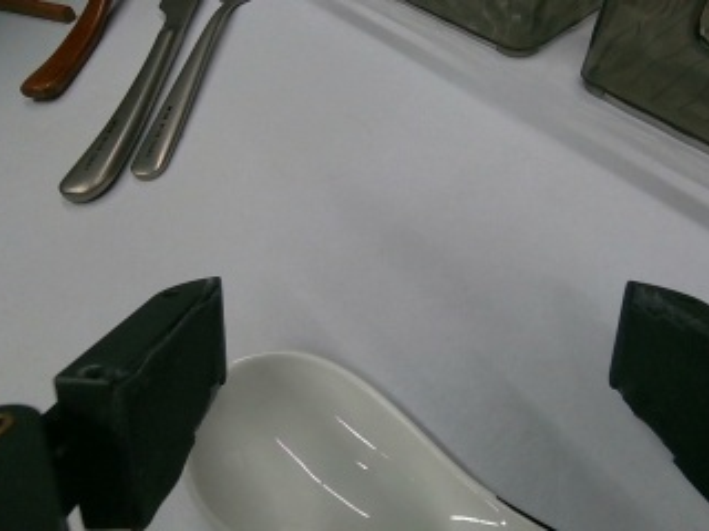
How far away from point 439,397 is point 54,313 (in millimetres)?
123

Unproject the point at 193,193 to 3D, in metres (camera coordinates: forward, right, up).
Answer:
(0.178, -0.059, 0.026)

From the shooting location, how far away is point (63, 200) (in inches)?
7.25

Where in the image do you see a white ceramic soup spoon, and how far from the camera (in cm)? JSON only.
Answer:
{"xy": [333, 454], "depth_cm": 11.4}

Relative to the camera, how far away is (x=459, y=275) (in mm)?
144

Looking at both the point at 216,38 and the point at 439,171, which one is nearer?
the point at 439,171

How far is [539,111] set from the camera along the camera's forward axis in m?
0.182

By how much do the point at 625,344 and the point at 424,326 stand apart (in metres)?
0.058

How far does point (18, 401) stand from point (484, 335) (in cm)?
13.2

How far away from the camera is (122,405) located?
0.196ft

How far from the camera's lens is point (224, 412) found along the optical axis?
102mm

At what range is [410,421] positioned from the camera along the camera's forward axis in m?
0.120

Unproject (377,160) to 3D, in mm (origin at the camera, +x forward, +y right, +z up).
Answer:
(177, 9, 39)

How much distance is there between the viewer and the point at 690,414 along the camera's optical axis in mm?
71

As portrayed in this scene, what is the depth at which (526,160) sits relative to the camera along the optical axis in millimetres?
168

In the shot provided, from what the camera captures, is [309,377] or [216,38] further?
[216,38]

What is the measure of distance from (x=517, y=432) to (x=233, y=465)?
67mm

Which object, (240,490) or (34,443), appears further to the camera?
(240,490)
